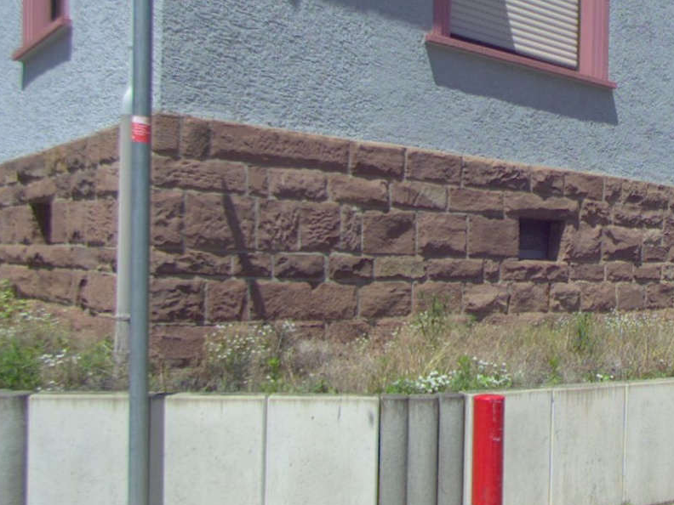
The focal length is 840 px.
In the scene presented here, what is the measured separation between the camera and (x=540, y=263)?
21.2 ft

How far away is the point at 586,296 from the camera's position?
6760 millimetres

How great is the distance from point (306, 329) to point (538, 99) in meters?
2.65

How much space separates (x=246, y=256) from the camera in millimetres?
5201

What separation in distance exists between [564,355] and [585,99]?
8.83 ft

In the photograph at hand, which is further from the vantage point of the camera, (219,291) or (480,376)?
(219,291)

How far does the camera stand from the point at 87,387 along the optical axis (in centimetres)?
449

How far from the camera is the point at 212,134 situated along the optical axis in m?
5.09

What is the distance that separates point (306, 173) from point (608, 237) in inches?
114

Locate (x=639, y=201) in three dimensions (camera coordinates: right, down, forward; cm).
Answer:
(266, -44, 714)

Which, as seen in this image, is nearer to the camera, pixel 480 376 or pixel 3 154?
pixel 480 376

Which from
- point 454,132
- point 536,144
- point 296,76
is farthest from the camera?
point 536,144

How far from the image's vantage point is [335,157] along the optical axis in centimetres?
552

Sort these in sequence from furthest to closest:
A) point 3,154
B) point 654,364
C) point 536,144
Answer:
point 3,154 > point 536,144 > point 654,364

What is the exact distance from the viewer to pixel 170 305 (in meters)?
4.99

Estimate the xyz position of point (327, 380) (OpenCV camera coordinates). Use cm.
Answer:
(-4, 60, 418)

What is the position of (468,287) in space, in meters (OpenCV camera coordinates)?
(0.95, 0.25, 6.10)

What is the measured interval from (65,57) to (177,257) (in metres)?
2.49

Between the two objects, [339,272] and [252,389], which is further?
[339,272]

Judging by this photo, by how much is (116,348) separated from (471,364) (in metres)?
2.00

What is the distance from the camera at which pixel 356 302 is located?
560 centimetres

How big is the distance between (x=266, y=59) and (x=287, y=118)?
35cm

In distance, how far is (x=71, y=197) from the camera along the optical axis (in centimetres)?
639
